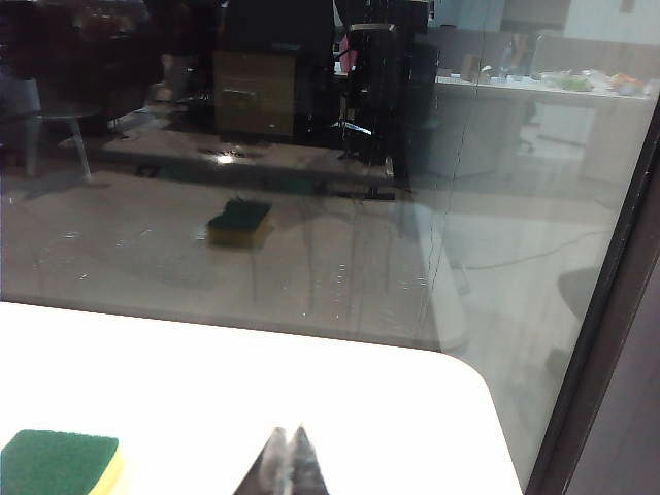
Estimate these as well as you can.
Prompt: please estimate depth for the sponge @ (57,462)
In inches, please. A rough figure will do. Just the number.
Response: 11

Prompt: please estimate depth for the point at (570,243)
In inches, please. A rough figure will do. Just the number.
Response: 18

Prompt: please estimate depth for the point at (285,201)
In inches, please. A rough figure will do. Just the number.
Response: 17

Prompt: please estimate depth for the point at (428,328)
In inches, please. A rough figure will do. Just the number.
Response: 19

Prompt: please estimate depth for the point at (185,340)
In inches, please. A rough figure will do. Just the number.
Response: 18

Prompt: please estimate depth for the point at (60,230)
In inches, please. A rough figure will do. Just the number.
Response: 18

